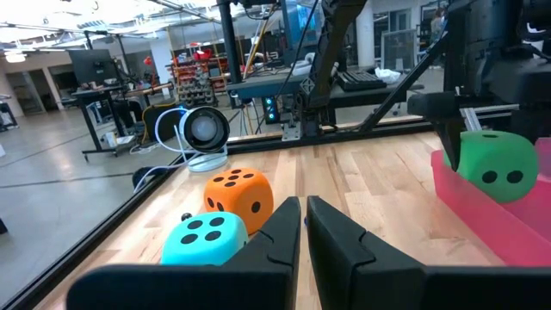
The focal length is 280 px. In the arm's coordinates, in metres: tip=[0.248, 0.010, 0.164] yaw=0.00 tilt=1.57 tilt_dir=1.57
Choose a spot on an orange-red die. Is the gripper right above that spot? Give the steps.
Orange-red die: at (238, 189)
Spot straight below the gripper: below the picture
Offset right in the picture ≈ -0.083 m
Offset up in the picture ≈ 0.252 m
Picture right, in the arm's axes = (cos(yaw), sin(yaw)) = (cos(0.00), sin(0.00)) = (1.000, 0.000)
Picture up, in the arm's axes = (-sin(yaw), cos(yaw)) = (0.000, 1.000)
Move = offset right · picture right + offset up · picture up = -0.083 · (1.000, 0.000) + 0.252 · (0.000, 1.000) = (-0.083, 0.252) m
Goal = tip + move = (0.248, 0.010) + (-0.083, 0.252) = (0.165, 0.262) m
Distance to move = √((-0.083)² + 0.252²) = 0.265 m
Lined up (within 0.02 m)? 0.265 ≥ 0.02, so no
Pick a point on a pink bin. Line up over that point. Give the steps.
Pink bin: at (511, 225)
Spot straight below the gripper: below the picture
Offset right in the picture ≈ 0.194 m
Offset up in the picture ≈ 0.127 m
Picture right, in the arm's axes = (cos(yaw), sin(yaw)) = (cos(0.00), sin(0.00)) = (1.000, 0.000)
Picture up, in the arm's axes = (-sin(yaw), cos(yaw)) = (0.000, 1.000)
Move = offset right · picture right + offset up · picture up = 0.194 · (1.000, 0.000) + 0.127 · (0.000, 1.000) = (0.194, 0.127) m
Goal = tip + move = (0.248, 0.010) + (0.194, 0.127) = (0.442, 0.137) m
Distance to move = √(0.194² + 0.127²) = 0.232 m
Lined up before the move (within 0.02 m)? 0.232 ≥ 0.02, so no
